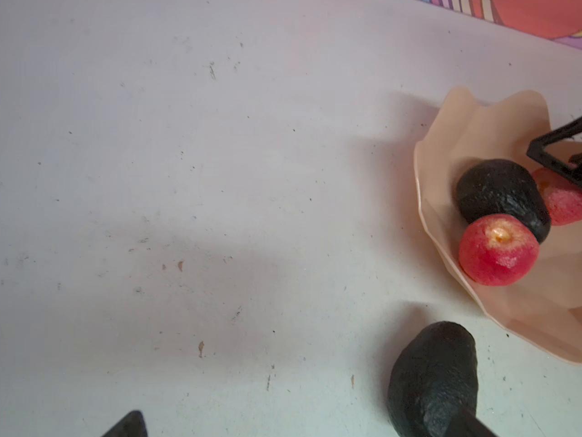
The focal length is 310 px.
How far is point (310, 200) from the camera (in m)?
0.291
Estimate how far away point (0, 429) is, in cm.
18.9
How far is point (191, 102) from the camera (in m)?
0.298
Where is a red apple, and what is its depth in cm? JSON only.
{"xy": [498, 251], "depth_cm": 24.8}
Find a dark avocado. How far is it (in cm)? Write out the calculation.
Pixel: (432, 383)
Edges: (399, 434), (472, 337)
Size in the image = √((472 - 399)² + (434 - 337)²) = 121 px
Real size ≈ 8.7 cm
Depth = focal length × real size / size in the image = 310 × 8.7 / 121 = 22.3 cm
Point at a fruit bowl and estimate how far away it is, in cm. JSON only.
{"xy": [571, 309], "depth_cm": 28.3}
